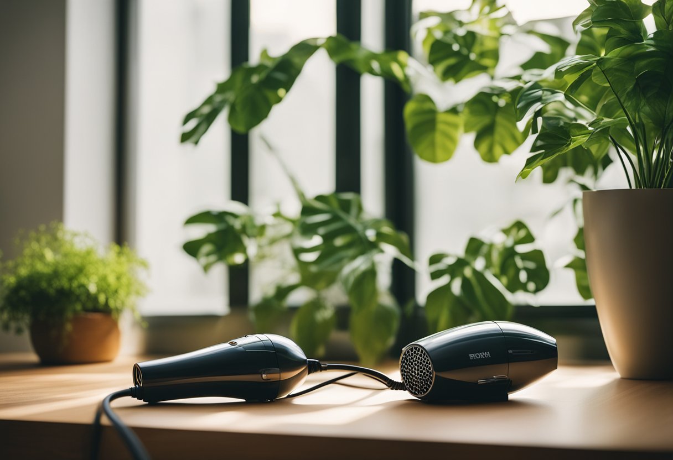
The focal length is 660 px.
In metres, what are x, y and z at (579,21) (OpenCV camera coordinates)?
(0.35, -0.30, 0.94)

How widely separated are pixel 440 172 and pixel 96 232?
0.89m

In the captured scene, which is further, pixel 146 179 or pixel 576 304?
pixel 146 179

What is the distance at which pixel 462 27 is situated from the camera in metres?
1.33

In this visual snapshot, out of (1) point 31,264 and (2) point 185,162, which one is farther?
(2) point 185,162

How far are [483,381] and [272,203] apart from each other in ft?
3.27

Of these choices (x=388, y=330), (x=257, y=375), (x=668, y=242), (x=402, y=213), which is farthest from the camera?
(x=402, y=213)

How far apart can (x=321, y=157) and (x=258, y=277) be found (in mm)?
336

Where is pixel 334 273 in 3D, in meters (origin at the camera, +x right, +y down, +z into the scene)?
(-0.01, 0.09, 1.40)

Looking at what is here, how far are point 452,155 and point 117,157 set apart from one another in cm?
96

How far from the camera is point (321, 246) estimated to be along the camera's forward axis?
1304 mm

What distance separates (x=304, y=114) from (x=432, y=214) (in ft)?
1.37

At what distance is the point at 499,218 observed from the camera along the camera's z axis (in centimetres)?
148

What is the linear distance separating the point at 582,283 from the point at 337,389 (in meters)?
0.53

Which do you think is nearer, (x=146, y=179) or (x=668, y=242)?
(x=668, y=242)

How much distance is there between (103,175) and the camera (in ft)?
5.71

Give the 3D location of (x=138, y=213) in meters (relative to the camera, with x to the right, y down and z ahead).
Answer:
(-0.54, -0.05, 1.78)

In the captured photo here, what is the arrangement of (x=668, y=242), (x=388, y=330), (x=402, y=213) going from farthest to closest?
1. (x=402, y=213)
2. (x=388, y=330)
3. (x=668, y=242)

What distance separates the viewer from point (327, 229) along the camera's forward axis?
4.26 feet

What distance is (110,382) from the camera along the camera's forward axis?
1088mm

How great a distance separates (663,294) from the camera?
0.93m

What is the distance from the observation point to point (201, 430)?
2.04ft

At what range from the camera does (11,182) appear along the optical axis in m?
1.68
